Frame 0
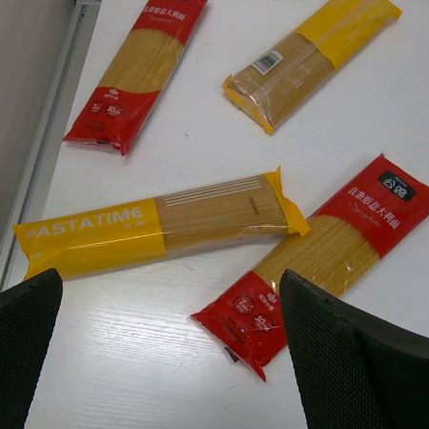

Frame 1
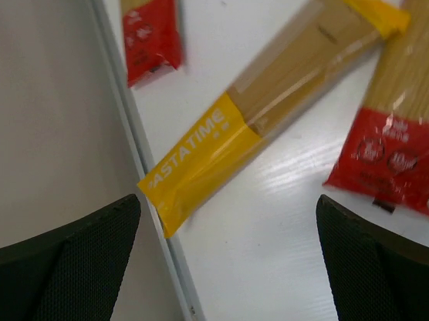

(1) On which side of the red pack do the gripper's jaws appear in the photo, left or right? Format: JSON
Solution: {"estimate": "left"}
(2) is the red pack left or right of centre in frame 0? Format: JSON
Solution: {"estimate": "left"}
